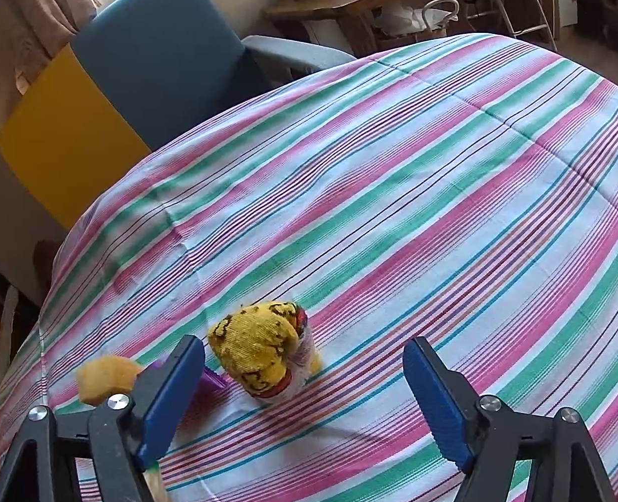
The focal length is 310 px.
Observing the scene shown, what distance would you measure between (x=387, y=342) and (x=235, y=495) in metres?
0.149

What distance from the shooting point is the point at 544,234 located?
0.549ft

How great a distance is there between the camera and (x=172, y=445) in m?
0.191

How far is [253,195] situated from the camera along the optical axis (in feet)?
0.978

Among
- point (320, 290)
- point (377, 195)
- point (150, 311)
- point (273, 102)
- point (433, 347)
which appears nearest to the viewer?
point (433, 347)

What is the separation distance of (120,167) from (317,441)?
0.831 metres

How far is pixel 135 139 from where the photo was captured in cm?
68.4

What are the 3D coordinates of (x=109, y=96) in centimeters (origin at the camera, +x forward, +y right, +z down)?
(59.4, -51.0, -40.3)

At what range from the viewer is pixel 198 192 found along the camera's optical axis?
0.328 m

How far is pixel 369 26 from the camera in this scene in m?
0.589

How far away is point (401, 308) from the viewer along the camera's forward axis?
0.187 metres

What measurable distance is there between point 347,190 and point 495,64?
26.8cm

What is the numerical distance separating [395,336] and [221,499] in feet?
0.550

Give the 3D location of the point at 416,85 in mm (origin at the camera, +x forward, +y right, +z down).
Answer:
(298, 123, -188)

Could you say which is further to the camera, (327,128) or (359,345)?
(327,128)

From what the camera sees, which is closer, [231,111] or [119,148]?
[231,111]

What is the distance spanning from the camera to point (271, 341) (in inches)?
5.73

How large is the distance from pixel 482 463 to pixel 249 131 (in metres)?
0.365

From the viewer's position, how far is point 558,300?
0.469ft

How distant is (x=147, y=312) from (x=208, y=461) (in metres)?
0.164

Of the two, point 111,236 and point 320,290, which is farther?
point 111,236

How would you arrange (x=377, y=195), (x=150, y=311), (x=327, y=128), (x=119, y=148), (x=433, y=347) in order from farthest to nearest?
(x=119, y=148) > (x=327, y=128) > (x=150, y=311) > (x=377, y=195) > (x=433, y=347)

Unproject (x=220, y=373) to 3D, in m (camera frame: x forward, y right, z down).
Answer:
(0.212, -0.067, 0.093)
